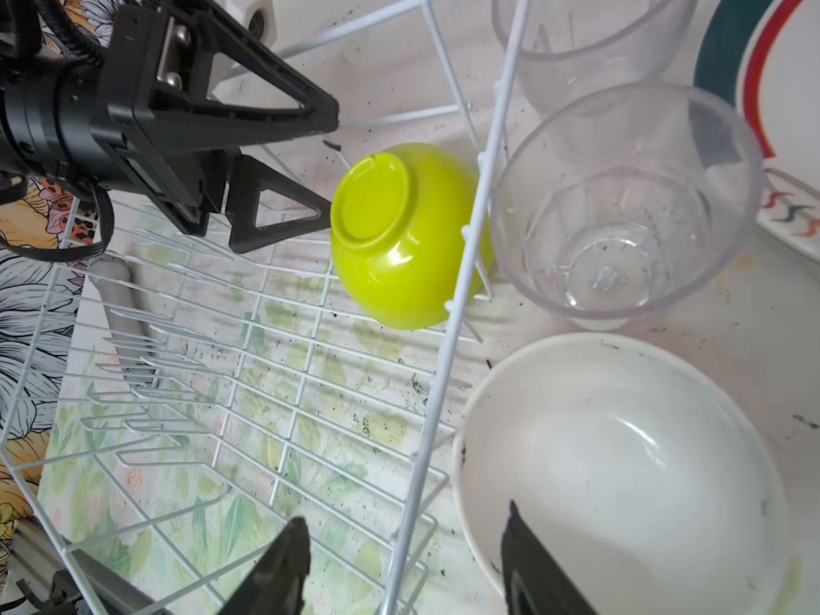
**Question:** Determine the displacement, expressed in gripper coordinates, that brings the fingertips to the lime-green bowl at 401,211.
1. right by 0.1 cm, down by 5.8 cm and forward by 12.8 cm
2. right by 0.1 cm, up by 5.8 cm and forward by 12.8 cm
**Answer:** 2.

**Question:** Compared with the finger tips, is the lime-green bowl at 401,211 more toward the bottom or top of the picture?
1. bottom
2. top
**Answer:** 2.

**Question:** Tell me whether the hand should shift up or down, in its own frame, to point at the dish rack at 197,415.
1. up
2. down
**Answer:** 2.

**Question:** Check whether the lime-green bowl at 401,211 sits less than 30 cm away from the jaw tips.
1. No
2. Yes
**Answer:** 2.

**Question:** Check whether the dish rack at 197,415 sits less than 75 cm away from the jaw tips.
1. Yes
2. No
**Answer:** 1.

